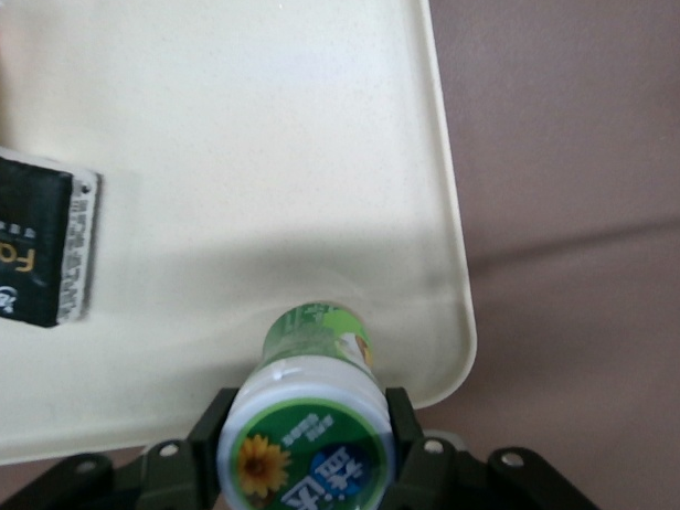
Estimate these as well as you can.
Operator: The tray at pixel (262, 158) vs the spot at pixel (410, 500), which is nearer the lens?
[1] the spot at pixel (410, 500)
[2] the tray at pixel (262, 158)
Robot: [1]
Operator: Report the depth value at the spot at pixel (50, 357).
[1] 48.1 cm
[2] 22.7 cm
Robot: [2]
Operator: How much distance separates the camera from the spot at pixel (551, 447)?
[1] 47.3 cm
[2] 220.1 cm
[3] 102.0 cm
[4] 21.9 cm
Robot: [4]
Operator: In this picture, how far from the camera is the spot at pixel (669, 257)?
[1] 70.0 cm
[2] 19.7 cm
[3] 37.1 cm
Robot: [2]
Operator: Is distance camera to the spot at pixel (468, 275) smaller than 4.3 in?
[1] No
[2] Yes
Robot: [1]
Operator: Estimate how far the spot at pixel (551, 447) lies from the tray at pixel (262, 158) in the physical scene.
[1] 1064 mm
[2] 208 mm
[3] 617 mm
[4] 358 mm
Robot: [2]
